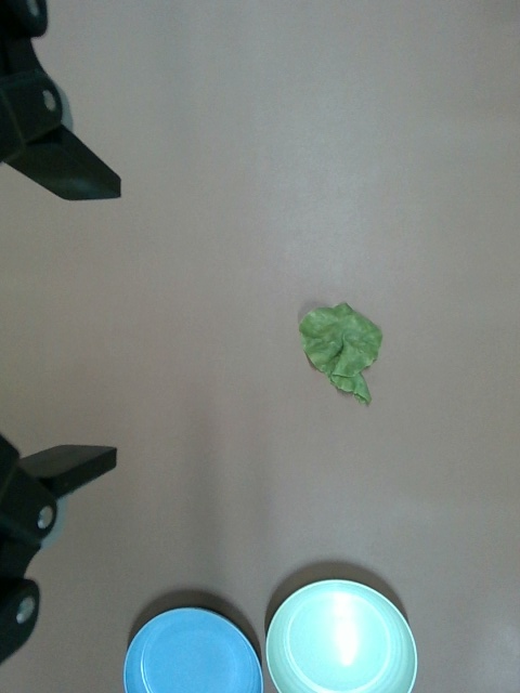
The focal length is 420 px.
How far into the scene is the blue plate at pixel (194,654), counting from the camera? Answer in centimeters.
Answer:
58.6 cm.
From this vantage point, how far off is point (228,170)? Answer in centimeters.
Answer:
59.6 cm.
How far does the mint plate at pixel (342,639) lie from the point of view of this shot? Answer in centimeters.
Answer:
56.7 cm.
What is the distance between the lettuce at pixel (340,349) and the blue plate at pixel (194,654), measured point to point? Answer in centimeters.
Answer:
47.5 cm.
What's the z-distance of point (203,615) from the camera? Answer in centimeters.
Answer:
57.9 cm.
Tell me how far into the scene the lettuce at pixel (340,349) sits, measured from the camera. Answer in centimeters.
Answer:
56.8 cm.
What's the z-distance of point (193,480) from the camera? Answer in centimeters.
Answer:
59.6 cm.
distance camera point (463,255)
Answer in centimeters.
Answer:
56.4 cm.
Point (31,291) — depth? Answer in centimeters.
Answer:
62.1 cm.
